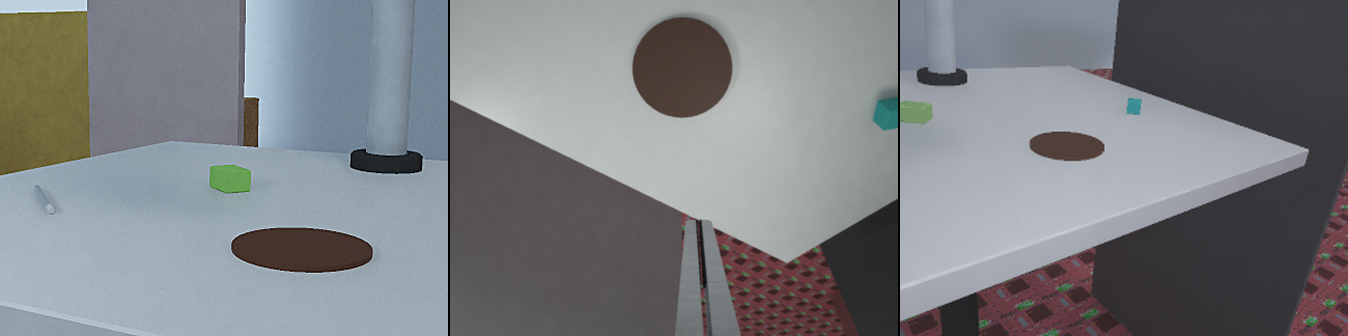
Is it the case that the point at <669, 126> is closer to the camera than the coaster at pixel <682, 67>? (Y/N) -> N.
From the camera, how far is the cube at pixel <887, 113> in cm? -> 28 cm.
How far is the cube at pixel <887, 113> located from the coaster at pixel <682, 67> in cm? -> 21 cm.
The point at <818, 162> — depth in cm? -> 35 cm.
What distance separates the point at <567, 37> from the camera in cm? -> 27 cm.
